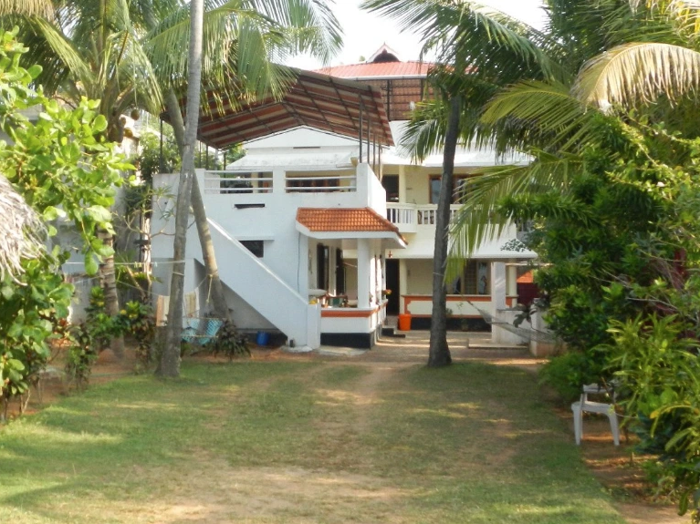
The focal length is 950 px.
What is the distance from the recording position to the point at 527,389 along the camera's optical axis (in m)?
14.9

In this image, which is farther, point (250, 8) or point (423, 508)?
point (250, 8)

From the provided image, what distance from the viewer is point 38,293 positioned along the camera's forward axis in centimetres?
628

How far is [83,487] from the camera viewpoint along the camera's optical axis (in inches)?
321

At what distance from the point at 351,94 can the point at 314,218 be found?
2.69 metres

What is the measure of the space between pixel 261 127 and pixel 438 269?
7.90 m

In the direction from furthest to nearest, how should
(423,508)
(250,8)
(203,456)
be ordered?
(250,8) → (203,456) → (423,508)

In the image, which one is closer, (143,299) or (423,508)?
(423,508)

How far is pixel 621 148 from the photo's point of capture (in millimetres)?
8928

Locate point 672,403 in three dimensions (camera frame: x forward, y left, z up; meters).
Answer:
(6.06, -2.04, -0.89)

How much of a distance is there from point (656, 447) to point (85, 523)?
4195 millimetres

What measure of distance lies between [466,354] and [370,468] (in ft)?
37.9

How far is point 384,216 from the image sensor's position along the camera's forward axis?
2450 centimetres

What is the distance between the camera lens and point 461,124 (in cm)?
1649

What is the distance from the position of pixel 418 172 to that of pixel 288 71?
1438cm

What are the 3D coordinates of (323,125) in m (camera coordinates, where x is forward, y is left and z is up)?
(23.33, 0.65, 3.37)

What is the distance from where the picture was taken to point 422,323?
1123 inches

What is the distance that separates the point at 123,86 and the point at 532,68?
6848 millimetres

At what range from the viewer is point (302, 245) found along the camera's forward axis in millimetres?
20199

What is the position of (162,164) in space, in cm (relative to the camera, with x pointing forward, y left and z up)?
(2088, 414, 216)

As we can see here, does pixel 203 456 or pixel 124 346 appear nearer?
pixel 203 456

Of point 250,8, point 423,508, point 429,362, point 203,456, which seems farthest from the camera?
point 429,362

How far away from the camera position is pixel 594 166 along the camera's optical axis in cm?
920
